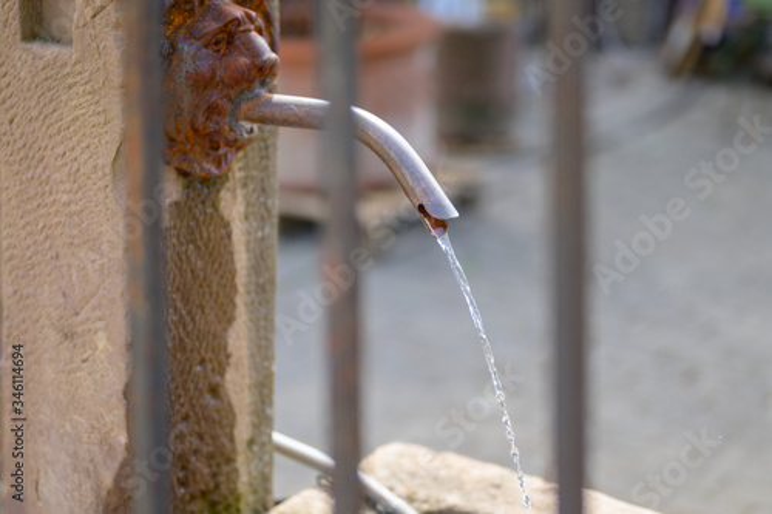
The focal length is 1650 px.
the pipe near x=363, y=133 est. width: 0.02 m.
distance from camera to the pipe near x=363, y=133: 1.41 m.
